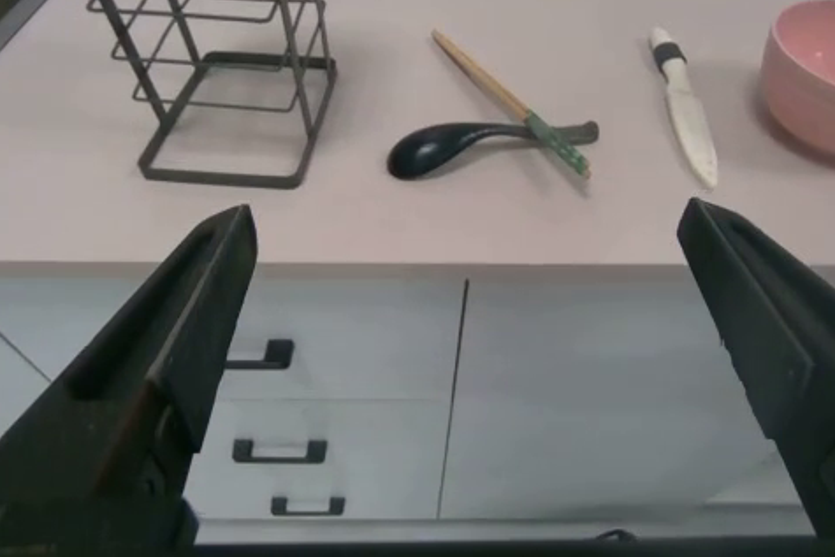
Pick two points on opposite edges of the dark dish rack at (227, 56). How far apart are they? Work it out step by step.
Real size ≈ 18.9 cm
Endpoints: (111, 56), (329, 56)
Size in the image = 329 - 111 = 218 px
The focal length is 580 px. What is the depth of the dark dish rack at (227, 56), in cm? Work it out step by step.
Depth = focal length × real size / size in the image = 580 × 18.9 / 218 = 50.3 cm
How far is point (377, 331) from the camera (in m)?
0.447
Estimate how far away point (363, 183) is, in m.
0.400
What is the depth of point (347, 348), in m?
0.470
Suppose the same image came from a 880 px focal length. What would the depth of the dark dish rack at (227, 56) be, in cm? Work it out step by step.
Depth = focal length × real size / size in the image = 880 × 18.9 / 218 = 76.3 cm
